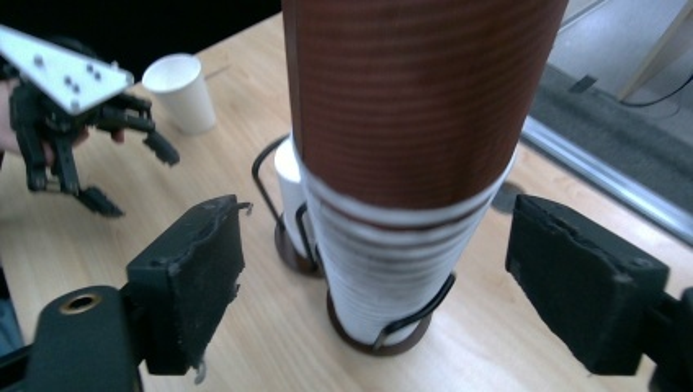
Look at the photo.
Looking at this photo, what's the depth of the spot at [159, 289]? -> 6.3cm, roughly.
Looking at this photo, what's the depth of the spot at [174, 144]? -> 51.7cm, roughly.
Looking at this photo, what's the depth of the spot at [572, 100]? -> 146.4cm, roughly.
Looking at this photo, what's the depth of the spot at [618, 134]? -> 133.3cm, roughly.
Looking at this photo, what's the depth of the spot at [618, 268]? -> 6.3cm, roughly.
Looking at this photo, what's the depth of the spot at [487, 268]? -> 38.5cm, roughly.
